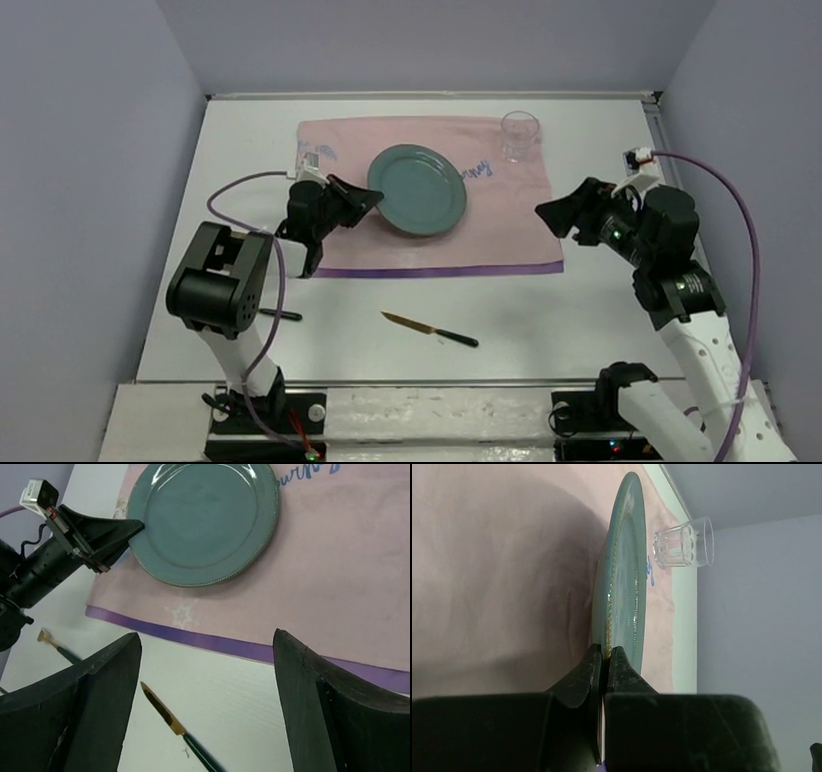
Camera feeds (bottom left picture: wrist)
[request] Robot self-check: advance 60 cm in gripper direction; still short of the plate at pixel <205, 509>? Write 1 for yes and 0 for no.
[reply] 0
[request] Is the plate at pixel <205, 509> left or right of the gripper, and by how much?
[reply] Left: 1.2 cm
